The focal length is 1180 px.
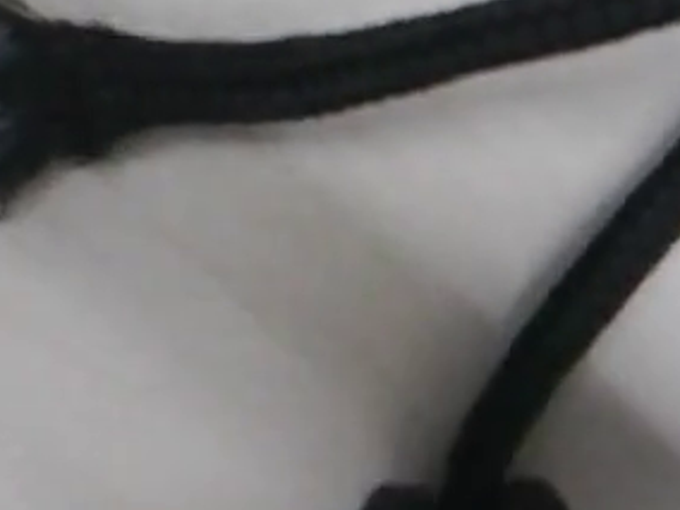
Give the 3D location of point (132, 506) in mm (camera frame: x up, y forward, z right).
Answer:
(-28, 131, -23)

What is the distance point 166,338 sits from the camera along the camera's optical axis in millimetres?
128

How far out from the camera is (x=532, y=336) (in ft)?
0.385

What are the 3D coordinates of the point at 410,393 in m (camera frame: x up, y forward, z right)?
(-0.015, 0.125, 0.008)

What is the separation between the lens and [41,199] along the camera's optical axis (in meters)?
0.129

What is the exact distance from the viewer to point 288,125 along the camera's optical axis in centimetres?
12.4

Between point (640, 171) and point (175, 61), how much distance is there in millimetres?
48

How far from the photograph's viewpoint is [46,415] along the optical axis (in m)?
0.132

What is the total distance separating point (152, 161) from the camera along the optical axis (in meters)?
0.126

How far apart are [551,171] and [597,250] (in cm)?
1.0

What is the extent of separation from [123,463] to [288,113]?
0.144 ft

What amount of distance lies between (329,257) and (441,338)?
15 millimetres

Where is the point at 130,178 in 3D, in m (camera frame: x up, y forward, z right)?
(0.008, 0.127, -0.022)

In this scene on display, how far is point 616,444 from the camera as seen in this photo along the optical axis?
0.402 ft

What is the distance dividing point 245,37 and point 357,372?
3.7 cm

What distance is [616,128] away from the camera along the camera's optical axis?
11.9cm

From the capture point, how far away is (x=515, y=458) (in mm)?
124

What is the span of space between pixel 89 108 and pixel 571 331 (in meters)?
0.053
